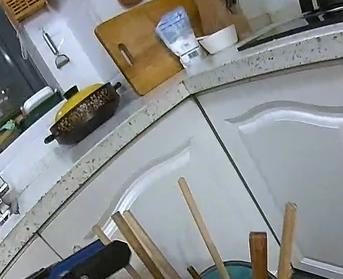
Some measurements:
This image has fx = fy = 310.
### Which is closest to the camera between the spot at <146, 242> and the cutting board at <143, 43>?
The spot at <146, 242>, I think.

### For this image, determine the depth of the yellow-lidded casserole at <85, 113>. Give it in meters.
Estimated at 0.941 meters.

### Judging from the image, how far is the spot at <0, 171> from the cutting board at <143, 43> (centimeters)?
Close to 65.2 centimeters.

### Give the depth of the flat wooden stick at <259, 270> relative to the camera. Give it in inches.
It's about 6.8 inches away.

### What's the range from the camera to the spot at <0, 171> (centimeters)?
The camera is 101.3 centimeters from the spot at <0, 171>.

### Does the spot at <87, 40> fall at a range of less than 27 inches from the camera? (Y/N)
N

